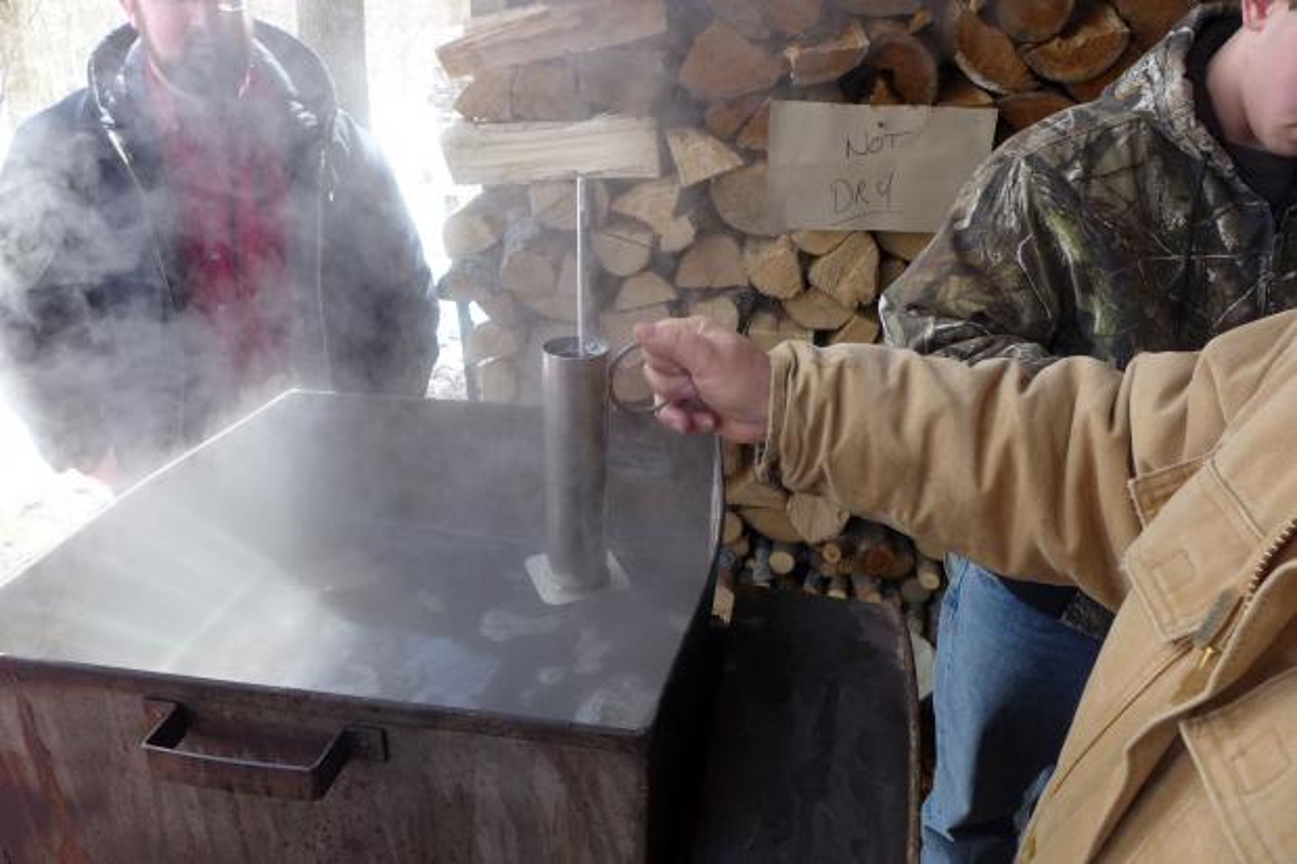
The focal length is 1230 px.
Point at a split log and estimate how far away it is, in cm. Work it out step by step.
Location: (551, 151)
Edges: (444, 153), (657, 147)
Size in the image = √((657 − 444)² + (153 − 147)²) = 213 px
Physical size ≈ 34.7 cm
Distance from the camera = focal length × physical size ÷ size in the image = 1230 × 34.7 ÷ 213 = 200.4 cm
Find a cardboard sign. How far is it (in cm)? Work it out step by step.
Location: (871, 164)
Edges: (770, 172), (990, 151)
Size in the image = √((990 − 770)² + (172 − 151)²) = 221 px
Physical size ≈ 34.9 cm
Distance from the camera = focal length × physical size ÷ size in the image = 1230 × 34.9 ÷ 221 = 194.2 cm
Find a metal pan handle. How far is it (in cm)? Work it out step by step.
Location: (247, 768)
Edges: (145, 754), (383, 760)
Size in the image = √((383 − 145)² + (760 − 754)²) = 238 px
Physical size ≈ 18.2 cm
Distance from the camera = focal length × physical size ÷ size in the image = 1230 × 18.2 ÷ 238 = 94.1 cm
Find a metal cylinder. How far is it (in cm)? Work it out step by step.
Location: (576, 459)
Edges: (574, 337), (576, 586)
Size in the image = √((576 − 574)² + (586 − 337)²) = 249 px
Physical size ≈ 25.5 cm
Distance from the camera = focal length × physical size ÷ size in the image = 1230 × 25.5 ÷ 249 = 126.0 cm
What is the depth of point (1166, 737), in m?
0.86
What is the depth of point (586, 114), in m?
1.98
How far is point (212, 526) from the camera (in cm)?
147.6
